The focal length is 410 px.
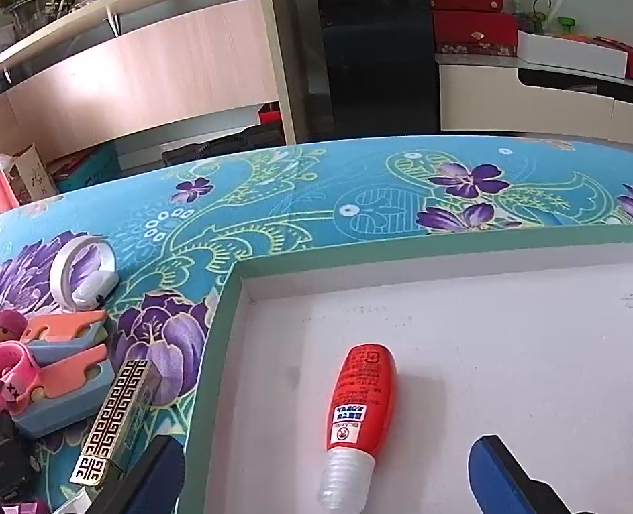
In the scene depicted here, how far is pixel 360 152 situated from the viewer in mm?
387

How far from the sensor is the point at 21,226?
42.8 cm

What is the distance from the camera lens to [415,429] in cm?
16.4

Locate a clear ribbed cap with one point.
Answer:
(346,484)

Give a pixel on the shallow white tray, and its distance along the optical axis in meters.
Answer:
(527,265), 0.231 meters

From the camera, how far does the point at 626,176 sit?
0.32 m

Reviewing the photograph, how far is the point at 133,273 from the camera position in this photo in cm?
29.7

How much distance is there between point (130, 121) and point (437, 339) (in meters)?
1.58

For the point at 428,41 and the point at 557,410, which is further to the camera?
the point at 428,41

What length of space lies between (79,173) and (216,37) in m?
0.75

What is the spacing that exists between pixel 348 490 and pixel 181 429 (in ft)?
0.32

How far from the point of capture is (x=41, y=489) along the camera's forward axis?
15.9 centimetres

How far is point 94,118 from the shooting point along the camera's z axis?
55.92 inches

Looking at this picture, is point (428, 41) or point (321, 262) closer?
point (321, 262)

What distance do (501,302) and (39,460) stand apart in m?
0.28

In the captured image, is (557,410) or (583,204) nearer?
(557,410)

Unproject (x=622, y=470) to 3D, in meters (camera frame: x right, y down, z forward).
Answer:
(0.134, 0.086, 0.123)

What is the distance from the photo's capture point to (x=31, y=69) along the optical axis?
4.670 ft

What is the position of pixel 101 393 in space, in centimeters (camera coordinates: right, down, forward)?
(-11.9, 7.0, 19.4)
